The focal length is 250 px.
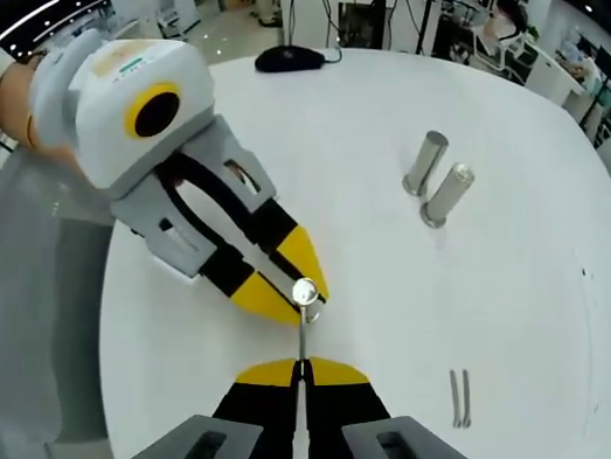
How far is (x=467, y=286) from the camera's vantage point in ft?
0.575

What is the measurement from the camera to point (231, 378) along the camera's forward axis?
15.0 centimetres

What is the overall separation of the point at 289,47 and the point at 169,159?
32.8 cm

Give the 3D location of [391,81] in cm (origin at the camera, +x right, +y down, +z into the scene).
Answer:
(13.5, -23.3, 31.9)

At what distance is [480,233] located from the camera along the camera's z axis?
19.8cm

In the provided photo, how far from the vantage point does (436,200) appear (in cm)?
18.4

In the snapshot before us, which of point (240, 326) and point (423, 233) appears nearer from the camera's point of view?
point (240, 326)

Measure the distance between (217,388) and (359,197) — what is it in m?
0.196

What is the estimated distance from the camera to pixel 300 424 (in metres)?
0.133

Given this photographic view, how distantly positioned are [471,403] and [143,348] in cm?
27.9

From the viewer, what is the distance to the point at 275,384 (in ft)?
0.249

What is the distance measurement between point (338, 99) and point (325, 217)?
0.181 meters

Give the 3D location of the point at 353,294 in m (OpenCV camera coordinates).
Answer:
(0.036, 0.048, 0.178)

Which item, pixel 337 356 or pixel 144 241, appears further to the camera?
pixel 144 241

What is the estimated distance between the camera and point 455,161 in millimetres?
239

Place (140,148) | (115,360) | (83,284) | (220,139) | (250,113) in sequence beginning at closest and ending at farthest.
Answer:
(140,148)
(220,139)
(115,360)
(83,284)
(250,113)

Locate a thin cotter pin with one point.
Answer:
[304,333]

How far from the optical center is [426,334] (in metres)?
0.160
